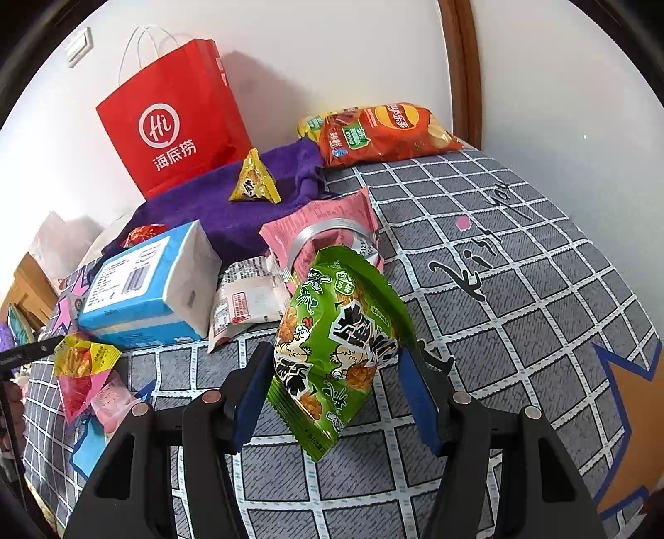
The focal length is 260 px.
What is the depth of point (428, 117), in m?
0.30
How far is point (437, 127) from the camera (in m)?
0.30
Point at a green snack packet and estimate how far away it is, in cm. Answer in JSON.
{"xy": [344, 321], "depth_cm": 9.0}
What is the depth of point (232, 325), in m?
0.17
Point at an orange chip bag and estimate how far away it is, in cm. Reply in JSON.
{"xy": [395, 132], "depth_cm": 29.9}
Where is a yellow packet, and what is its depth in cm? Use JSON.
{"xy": [257, 184], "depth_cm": 27.3}
